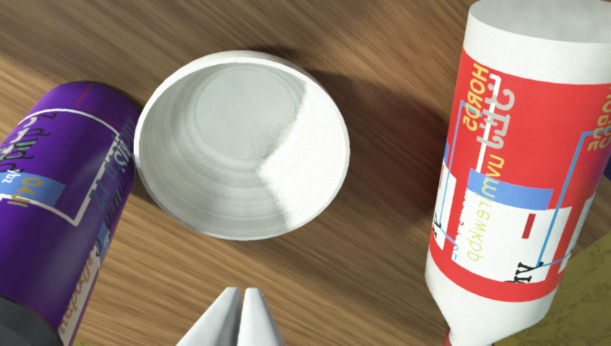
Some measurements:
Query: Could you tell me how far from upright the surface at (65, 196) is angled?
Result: about 0 deg
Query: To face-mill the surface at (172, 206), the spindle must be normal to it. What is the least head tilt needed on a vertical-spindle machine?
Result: about 85 deg
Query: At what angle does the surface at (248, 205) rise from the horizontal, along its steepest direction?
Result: about 65 deg
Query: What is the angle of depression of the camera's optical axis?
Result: about 56 deg
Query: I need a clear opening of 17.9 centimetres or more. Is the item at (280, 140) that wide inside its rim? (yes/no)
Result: no
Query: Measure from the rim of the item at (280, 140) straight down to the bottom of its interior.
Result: about 4.1 centimetres
